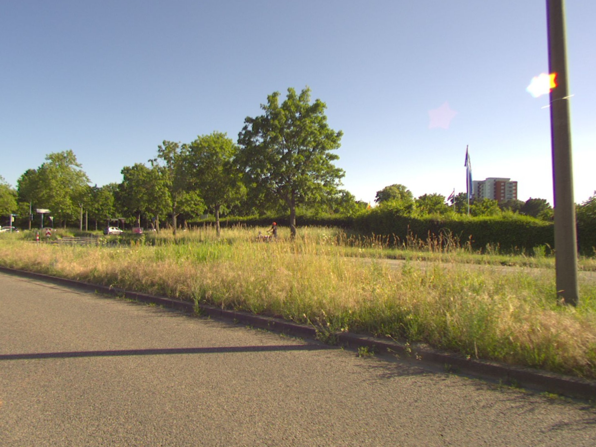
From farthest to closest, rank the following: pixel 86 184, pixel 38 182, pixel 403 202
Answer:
pixel 86 184
pixel 38 182
pixel 403 202

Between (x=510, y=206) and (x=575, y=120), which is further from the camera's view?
(x=510, y=206)

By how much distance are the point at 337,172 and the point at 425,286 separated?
29.7m

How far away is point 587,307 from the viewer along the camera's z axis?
17.6 ft

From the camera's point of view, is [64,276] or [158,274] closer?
[158,274]

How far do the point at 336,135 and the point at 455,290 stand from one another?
2951cm

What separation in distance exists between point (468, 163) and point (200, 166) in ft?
76.8

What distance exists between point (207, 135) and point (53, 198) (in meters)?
34.8

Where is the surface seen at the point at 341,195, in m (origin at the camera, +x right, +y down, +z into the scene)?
(3.52, -2.27, 34.17)

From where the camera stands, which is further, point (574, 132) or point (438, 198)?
point (438, 198)

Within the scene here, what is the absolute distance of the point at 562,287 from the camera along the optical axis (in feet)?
21.6

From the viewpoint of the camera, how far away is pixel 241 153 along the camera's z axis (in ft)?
107

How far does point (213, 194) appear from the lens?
3948 centimetres

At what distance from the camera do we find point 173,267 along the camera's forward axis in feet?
27.8

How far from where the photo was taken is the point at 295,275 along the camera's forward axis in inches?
280

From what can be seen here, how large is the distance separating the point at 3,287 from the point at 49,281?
136 centimetres

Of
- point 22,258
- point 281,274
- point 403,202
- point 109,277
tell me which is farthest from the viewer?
point 403,202

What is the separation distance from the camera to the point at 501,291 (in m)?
5.46

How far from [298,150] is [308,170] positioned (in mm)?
1794

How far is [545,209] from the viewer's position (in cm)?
7186

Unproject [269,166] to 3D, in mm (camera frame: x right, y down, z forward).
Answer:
(-2185, -4101, 30151)

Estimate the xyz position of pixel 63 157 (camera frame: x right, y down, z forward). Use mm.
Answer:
(-38447, -10439, 63015)

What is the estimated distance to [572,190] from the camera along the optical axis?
19.1ft
